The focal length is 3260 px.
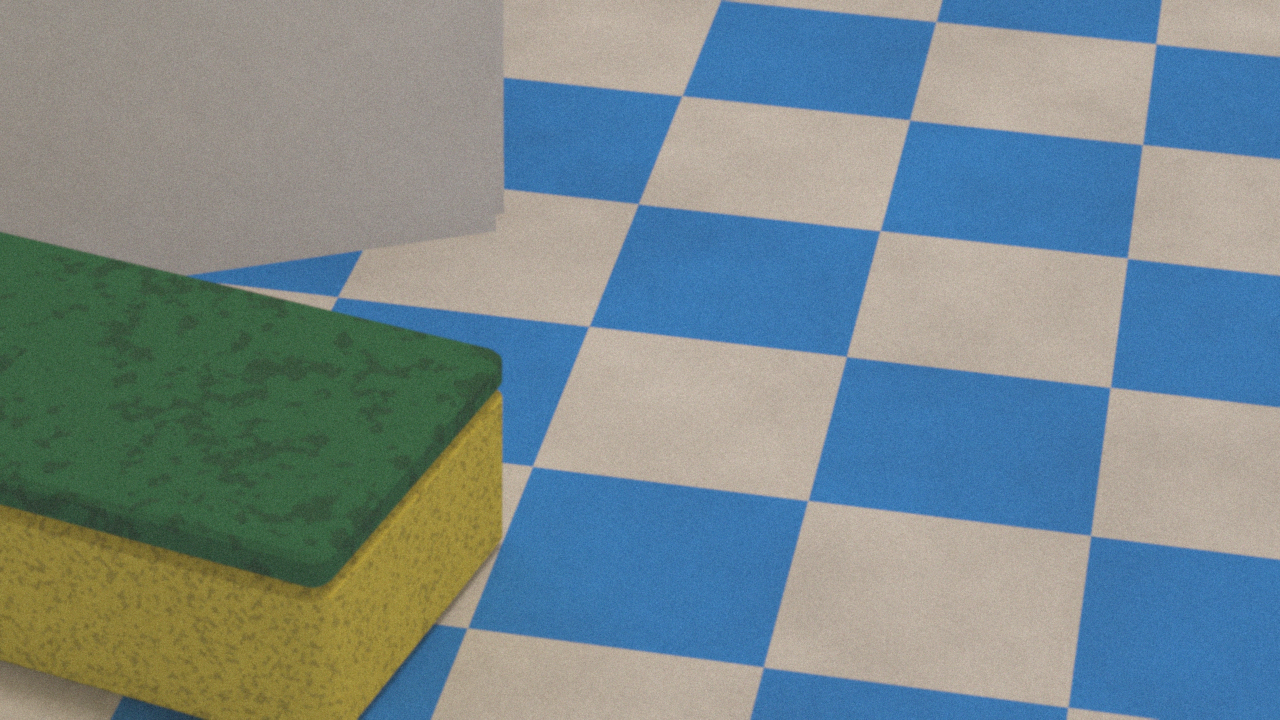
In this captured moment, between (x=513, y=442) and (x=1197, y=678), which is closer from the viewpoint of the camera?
(x=1197, y=678)

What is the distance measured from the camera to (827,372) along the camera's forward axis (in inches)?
23.29

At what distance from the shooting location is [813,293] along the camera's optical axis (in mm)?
616

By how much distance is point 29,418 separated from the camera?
19.86 inches

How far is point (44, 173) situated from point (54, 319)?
0.073m

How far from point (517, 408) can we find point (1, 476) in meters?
0.115

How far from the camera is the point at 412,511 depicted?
0.502m

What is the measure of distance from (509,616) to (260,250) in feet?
0.404

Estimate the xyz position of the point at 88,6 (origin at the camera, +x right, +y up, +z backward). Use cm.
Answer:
(-9.9, 6.3, -58.2)

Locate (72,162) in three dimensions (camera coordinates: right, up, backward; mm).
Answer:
(-104, 36, -597)

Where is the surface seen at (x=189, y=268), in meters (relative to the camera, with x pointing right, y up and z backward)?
(-0.085, 0.017, -0.616)

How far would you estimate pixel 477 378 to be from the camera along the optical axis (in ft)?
1.697

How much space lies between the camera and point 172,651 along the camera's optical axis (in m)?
0.494

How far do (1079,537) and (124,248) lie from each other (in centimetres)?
18.8

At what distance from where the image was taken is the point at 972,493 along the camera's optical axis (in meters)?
0.559

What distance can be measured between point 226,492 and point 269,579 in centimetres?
1.6

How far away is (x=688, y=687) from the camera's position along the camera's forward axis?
1.676ft

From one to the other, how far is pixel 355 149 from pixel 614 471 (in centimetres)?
9.3

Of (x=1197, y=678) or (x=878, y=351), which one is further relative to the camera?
(x=878, y=351)

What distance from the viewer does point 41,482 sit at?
19.27 inches
